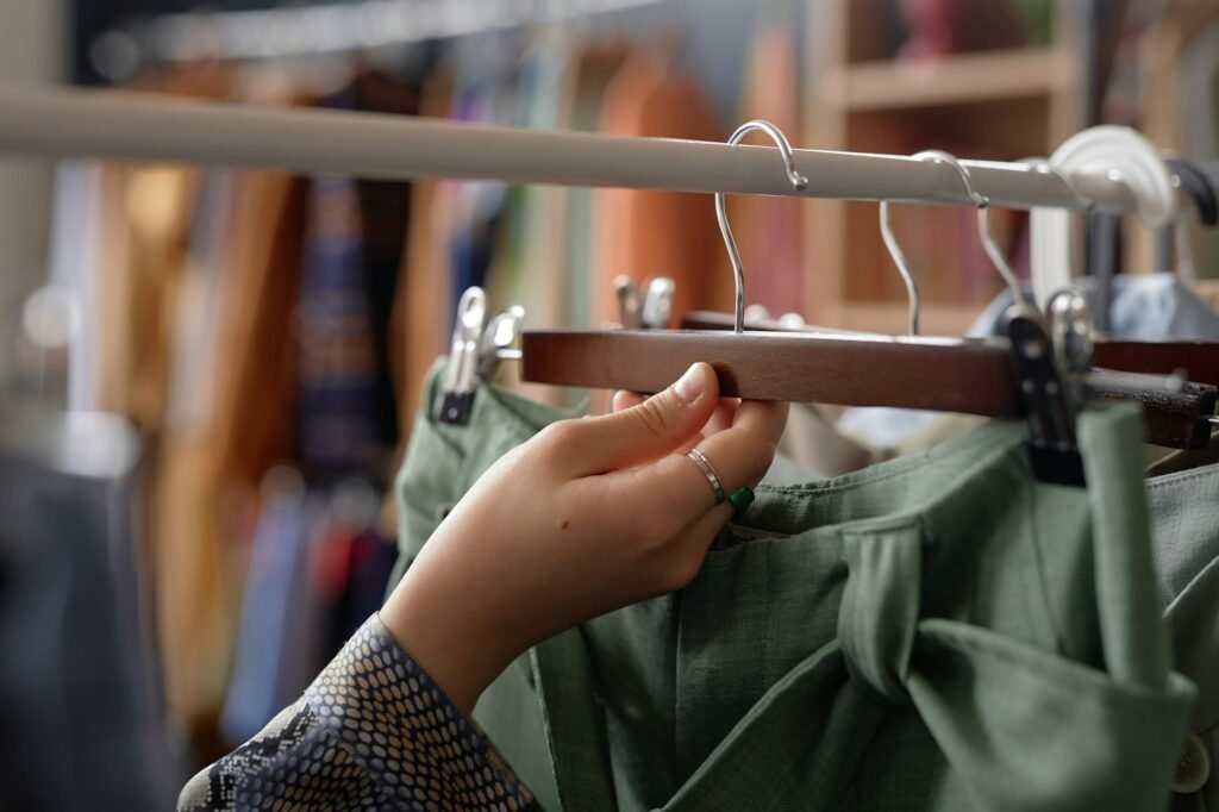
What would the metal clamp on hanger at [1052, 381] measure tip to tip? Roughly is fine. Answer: 6 cm
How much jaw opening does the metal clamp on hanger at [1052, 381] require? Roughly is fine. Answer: 2 cm
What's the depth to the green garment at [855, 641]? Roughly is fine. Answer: 64 cm
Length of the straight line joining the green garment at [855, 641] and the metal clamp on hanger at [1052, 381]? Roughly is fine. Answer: 12 cm
